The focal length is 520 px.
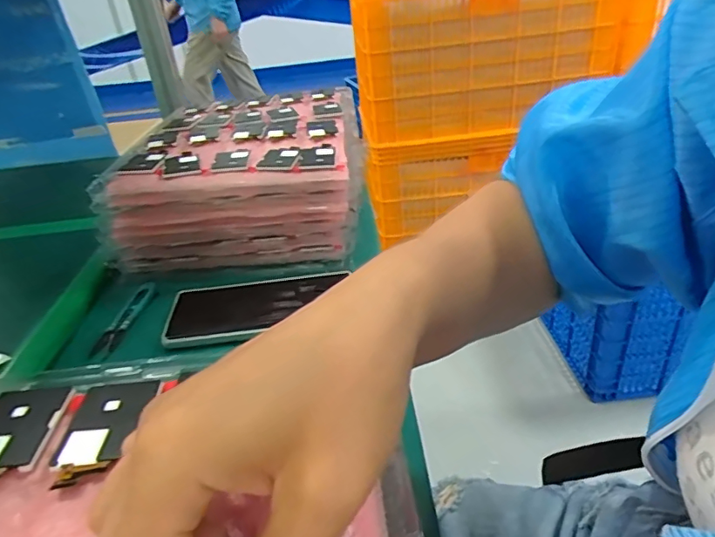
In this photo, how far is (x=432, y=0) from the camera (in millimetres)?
1202

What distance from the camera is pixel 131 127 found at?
183.5 centimetres

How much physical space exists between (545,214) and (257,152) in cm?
34.0

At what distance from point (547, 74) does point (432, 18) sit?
0.331 m

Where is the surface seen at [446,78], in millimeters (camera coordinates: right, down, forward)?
(225, -477, 1299)

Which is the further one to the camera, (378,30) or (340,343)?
(378,30)

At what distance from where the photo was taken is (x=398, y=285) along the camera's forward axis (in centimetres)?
17.9

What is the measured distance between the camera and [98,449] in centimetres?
22.0

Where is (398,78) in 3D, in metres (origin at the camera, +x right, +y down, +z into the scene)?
(0.104, -0.474, 1.290)

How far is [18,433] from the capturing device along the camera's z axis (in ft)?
0.762

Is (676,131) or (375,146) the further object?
(375,146)

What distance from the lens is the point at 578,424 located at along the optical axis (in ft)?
4.090

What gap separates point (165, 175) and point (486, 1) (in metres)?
1.033

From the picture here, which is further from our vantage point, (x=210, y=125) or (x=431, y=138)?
(x=431, y=138)

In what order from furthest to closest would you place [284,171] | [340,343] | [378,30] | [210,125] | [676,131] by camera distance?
[378,30]
[210,125]
[284,171]
[676,131]
[340,343]

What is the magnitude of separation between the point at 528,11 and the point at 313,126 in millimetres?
910

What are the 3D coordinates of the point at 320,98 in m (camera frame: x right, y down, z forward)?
(-0.051, -0.234, 0.707)

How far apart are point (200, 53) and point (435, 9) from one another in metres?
1.521

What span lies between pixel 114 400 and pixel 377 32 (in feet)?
3.936

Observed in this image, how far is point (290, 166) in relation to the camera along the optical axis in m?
0.496

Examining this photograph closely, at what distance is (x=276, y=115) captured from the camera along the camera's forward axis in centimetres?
64.2

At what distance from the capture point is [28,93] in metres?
0.848

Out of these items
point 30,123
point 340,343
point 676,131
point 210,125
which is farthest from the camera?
point 30,123
